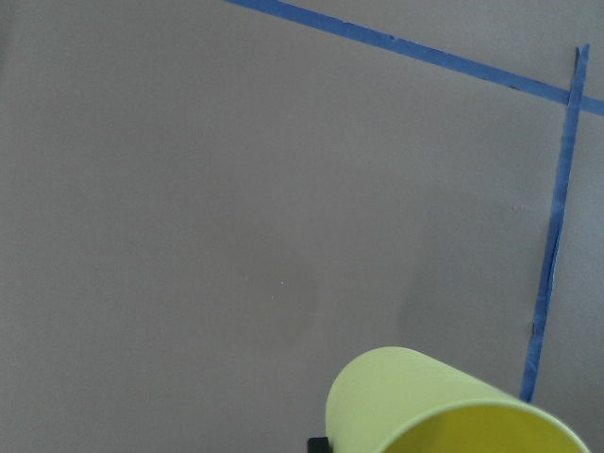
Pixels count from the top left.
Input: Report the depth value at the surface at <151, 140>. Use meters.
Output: 0.245 meters
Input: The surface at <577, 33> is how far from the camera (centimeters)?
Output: 29.9 centimeters
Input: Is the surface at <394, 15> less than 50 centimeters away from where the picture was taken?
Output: yes
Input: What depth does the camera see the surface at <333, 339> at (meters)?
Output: 0.262 meters
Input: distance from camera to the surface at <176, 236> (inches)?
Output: 9.7 inches
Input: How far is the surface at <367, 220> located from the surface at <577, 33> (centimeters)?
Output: 19.9 centimeters
